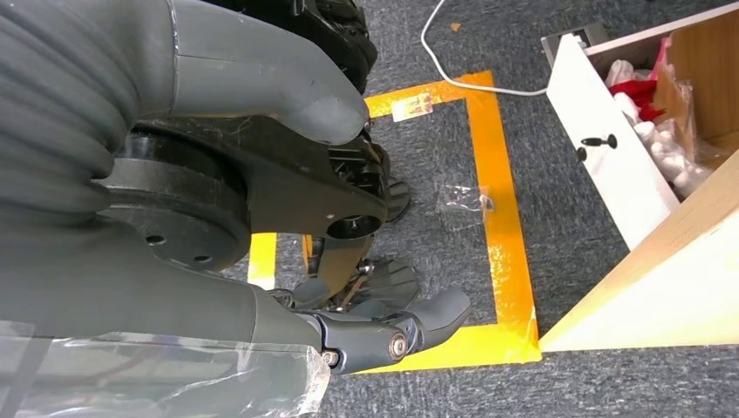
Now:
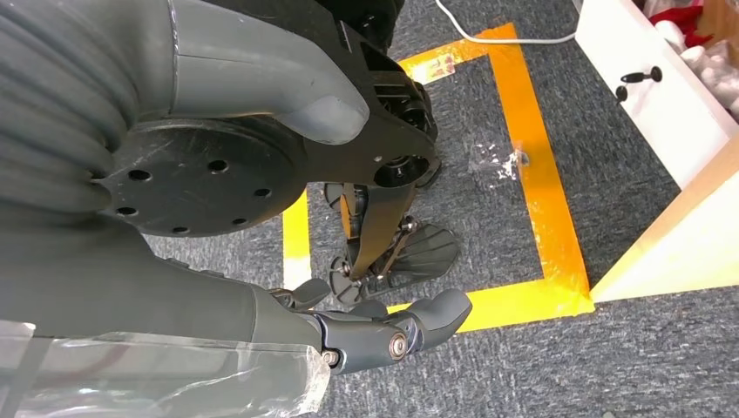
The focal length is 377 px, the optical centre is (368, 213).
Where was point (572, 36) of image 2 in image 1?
[544, 91]
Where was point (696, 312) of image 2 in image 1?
[633, 369]
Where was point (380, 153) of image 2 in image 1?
[332, 212]
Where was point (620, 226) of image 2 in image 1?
[571, 279]
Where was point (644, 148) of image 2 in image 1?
[600, 206]
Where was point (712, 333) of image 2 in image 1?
[646, 391]
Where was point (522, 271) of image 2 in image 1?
[477, 314]
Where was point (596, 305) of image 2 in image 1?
[543, 354]
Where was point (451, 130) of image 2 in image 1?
[423, 168]
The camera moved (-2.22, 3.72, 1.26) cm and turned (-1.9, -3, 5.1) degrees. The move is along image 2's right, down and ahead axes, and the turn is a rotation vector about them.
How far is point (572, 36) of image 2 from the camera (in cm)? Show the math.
In image 1: (544, 91)
Lens distortion: small
Without the rotation = (544, 91) rotated by (1.9, 3, -5.1) degrees = (558, 57)
Shift in y = 57 - 36 = 21 px
Pixels from centre = 57 - 213 = -156 px
Depth = (focal length · move down - pixels from centre · move ahead) / shift = (377 · 3.72 - (-156) · 1.26) / 21 = (1402.44 - (-196.56)) / 21 = 1599 / 21 = 76.1 cm
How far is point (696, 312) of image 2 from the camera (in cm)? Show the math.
In image 1: (633, 369)
Lens distortion: small
Without the rotation = (633, 369) rotated by (1.9, 3, -5.1) degrees = (673, 335)
Shift in x = 673 - 696 = -23 px
Pixels from centre = 673 - 368 = 305 px
Depth = (focal length · move right - pixels from centre · move ahead) / shift = (377 · (-2.22) - 305 · 1.26) / (-23) = (-836.94 - 384.3) / (-23) = -1221.24 / (-23) = 53.1 cm
